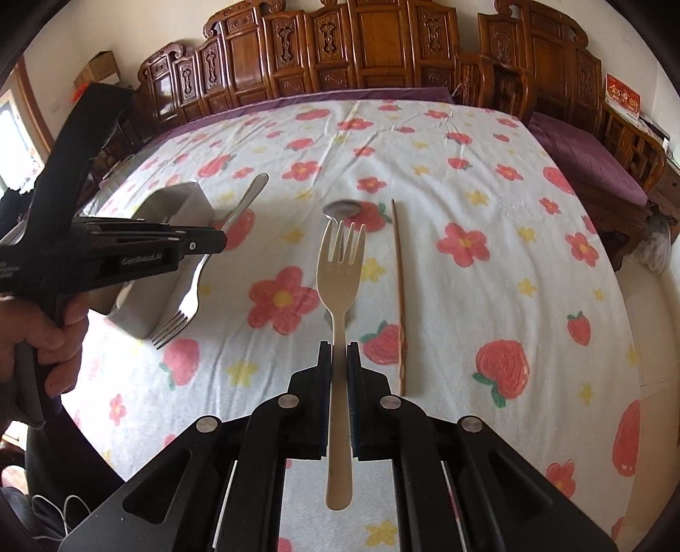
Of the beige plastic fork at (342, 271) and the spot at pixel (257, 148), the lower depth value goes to the beige plastic fork at (342, 271).
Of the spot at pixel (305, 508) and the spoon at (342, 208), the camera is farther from the spoon at (342, 208).
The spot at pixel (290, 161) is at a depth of three hundred seventy-three millimetres.
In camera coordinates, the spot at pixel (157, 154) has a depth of six hundred twelve millimetres.
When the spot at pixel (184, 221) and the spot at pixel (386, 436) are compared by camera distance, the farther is the spot at pixel (184, 221).
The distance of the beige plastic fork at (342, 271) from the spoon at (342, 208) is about one hundred forty-six millimetres.
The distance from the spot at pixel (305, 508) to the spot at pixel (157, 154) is nine hundred thirty-eight millimetres.
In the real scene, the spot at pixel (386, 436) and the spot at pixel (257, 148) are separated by five hundred millimetres, point to point.
